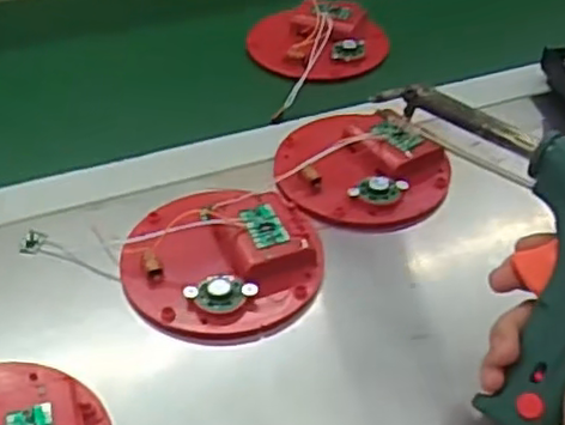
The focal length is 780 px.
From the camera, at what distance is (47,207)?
52.8 centimetres

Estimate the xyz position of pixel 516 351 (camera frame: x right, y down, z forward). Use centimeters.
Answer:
(11.0, 6.5, 36.3)

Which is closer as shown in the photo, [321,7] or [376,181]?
[376,181]

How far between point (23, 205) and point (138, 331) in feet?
0.45

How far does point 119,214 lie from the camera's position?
526 mm

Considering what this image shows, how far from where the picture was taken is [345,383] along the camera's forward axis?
0.43 m

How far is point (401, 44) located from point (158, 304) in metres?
0.55

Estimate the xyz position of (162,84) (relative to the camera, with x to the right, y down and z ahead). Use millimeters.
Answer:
(-102, -109, 667)

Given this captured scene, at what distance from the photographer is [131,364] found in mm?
436

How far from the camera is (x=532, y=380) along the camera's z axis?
361 mm

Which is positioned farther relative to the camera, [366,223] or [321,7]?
[321,7]

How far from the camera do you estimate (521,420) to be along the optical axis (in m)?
0.36

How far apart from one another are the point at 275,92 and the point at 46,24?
8.56 inches

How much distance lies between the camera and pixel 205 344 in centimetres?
44.4

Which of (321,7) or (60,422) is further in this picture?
(321,7)

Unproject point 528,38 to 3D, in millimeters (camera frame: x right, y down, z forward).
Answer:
(257, -181, 813)

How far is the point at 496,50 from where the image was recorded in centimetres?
84.0

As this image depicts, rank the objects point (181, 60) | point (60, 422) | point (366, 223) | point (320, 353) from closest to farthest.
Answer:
1. point (60, 422)
2. point (320, 353)
3. point (366, 223)
4. point (181, 60)

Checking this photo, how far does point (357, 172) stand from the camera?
542mm

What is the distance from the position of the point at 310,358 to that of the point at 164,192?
17.3 cm

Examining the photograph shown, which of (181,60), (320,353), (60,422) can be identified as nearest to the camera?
(60,422)

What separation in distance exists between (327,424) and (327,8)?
43.5 centimetres

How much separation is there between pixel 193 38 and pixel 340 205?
26.6cm
